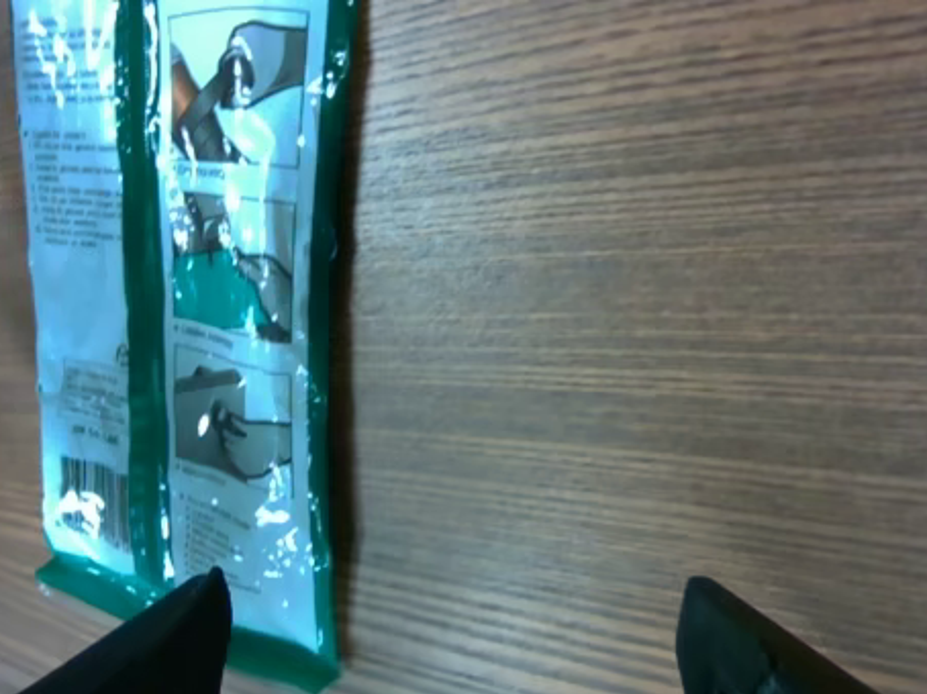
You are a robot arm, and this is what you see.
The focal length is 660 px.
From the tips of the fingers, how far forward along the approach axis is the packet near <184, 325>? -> 4.7 inches
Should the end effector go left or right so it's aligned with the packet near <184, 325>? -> left
